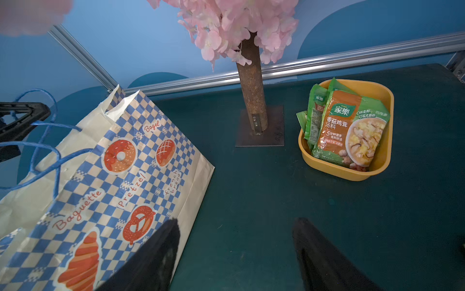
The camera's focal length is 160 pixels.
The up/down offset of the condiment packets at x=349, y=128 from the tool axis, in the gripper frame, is 0.05 metres down.
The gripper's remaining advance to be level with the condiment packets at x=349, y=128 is 0.25 metres.
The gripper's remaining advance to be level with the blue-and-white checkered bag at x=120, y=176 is 0.13 metres.
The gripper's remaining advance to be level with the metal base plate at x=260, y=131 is 0.38 metres.
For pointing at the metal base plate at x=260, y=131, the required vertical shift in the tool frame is down.
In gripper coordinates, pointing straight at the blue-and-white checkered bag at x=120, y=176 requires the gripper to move down.
